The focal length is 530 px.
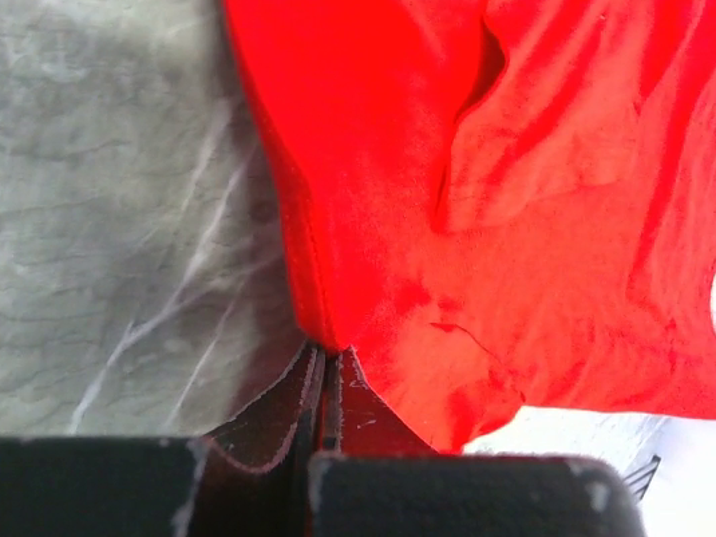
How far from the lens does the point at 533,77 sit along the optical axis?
21.8 cm

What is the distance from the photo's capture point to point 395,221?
206 mm

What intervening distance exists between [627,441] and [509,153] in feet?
1.656

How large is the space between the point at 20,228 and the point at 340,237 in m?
0.097

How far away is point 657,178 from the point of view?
0.360 metres

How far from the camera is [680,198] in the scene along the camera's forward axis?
39.6 cm

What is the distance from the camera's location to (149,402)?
0.548 feet

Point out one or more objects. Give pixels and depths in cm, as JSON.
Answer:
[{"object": "red t-shirt", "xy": [515, 178], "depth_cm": 23.0}]

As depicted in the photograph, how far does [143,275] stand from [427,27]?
0.395ft

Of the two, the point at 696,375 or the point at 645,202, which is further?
the point at 696,375

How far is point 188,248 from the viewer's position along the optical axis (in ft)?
0.516

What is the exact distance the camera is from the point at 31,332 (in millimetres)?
136

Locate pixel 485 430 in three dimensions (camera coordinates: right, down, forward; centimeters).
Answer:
(7.4, 9.5, 30.3)

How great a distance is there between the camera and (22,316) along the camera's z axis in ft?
0.438

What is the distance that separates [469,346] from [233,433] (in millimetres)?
211

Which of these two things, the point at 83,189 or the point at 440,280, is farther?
the point at 440,280

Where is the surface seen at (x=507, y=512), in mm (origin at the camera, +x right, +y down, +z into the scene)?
(9, 15, 31)

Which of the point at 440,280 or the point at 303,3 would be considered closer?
the point at 303,3
